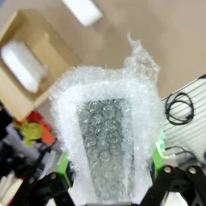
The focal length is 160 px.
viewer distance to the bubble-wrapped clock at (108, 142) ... 11 centimetres
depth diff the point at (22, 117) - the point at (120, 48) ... 14 centimetres
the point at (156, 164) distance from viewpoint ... 11 centimetres
